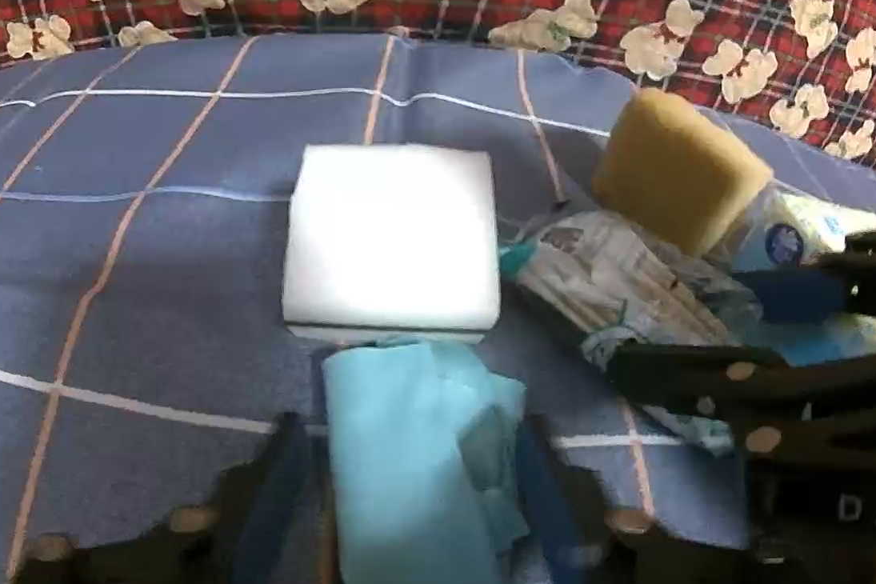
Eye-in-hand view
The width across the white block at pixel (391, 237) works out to 58 mm.
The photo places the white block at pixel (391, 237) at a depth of 128 mm.
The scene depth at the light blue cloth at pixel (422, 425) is 119 mm.
